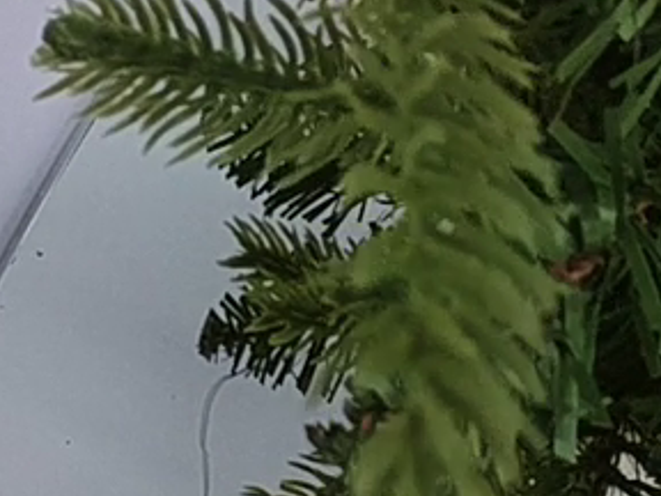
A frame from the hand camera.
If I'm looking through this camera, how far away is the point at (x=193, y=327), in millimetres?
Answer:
Seen from the camera, the point at (x=193, y=327) lies at a depth of 483mm.
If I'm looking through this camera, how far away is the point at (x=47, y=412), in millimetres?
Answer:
Seen from the camera, the point at (x=47, y=412) lies at a depth of 486mm.
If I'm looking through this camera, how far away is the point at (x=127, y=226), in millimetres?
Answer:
Seen from the camera, the point at (x=127, y=226) lies at a depth of 526mm.
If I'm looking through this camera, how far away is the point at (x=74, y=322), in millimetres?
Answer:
Seen from the camera, the point at (x=74, y=322) lies at a depth of 506mm.
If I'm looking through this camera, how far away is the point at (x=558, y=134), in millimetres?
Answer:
Seen from the camera, the point at (x=558, y=134) lies at a depth of 81mm.
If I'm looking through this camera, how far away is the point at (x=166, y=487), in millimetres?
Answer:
Seen from the camera, the point at (x=166, y=487) lies at a depth of 447mm.
